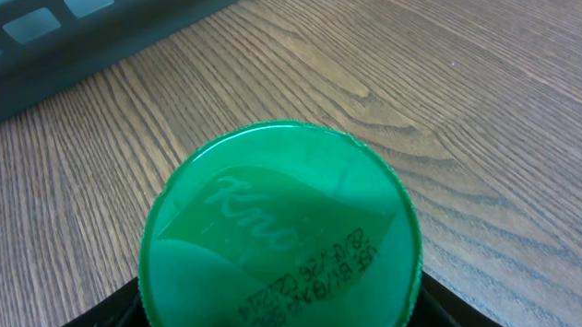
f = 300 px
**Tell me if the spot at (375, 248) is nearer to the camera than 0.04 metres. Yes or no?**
no

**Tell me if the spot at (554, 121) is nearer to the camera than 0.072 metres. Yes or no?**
no

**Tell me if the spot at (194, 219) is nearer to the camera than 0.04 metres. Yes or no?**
no

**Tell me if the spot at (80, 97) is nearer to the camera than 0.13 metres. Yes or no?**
no

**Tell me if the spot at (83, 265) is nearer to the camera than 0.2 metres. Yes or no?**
yes

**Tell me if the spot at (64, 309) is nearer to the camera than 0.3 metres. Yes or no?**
yes

